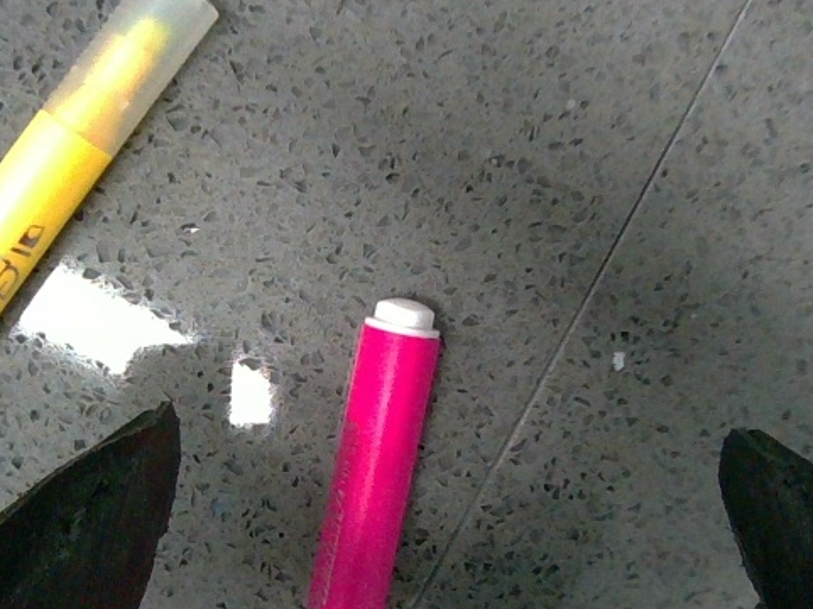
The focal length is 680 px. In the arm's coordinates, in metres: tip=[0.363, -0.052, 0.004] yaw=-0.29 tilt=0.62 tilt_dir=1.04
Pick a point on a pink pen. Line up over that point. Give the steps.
Pink pen: pixel (399, 337)
Going straight down, the gripper lands at: (413, 419)
Gap right in the image ~ -0.002 m
Gap up in the image ~ 0.015 m
Image right, in the arm's axes = (cos(yaw), sin(yaw)) = (cos(-0.29), sin(-0.29)) = (0.958, -0.286)
Image up, in the arm's axes = (-sin(yaw), cos(yaw)) = (0.286, 0.958)
Move = gap right * image right + gap up * image up = -0.002 * (0.958, -0.286) + 0.015 * (0.286, 0.958) = (0.002, 0.015) m
Target = tip + move = (0.363, -0.052) + (0.002, 0.015) = (0.365, -0.037) m
Length of the move = sqrt(0.002**2 + 0.015**2) = 0.015 m
Already lined up (within 0.02 m)? 0.015 < 0.02, so yes
